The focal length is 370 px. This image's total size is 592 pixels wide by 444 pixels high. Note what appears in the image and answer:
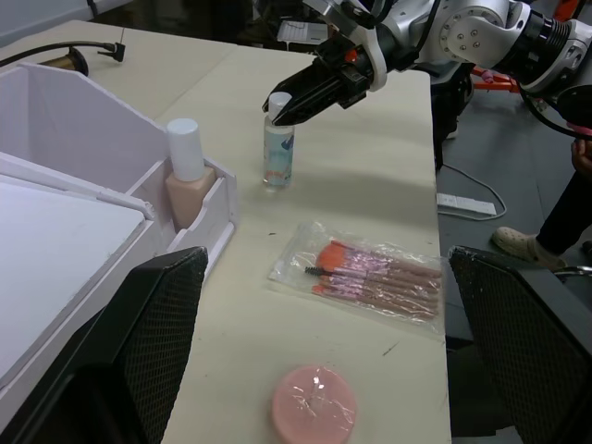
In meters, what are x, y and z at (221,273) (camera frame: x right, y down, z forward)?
(-0.066, 0.047, 0.327)

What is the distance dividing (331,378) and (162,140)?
236mm

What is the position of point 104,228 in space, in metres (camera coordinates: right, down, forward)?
(-0.104, 0.004, 0.197)

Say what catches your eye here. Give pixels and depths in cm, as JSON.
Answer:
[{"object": "white cap", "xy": [185, 146], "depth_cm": 28.5}]

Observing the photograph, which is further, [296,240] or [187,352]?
[296,240]

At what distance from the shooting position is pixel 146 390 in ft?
0.211

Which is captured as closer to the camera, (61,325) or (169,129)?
(61,325)

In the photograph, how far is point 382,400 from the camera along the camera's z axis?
0.816 ft

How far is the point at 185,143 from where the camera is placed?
28.3 centimetres

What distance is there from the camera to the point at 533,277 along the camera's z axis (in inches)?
2.87

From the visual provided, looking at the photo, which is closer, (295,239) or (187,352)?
(187,352)

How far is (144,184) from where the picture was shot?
0.913ft

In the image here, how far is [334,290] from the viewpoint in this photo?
315 mm

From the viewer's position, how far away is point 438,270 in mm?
332

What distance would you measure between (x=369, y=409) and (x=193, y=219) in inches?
8.06

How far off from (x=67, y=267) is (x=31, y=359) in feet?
0.144

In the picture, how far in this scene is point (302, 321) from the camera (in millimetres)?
293

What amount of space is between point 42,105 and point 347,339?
0.326 meters
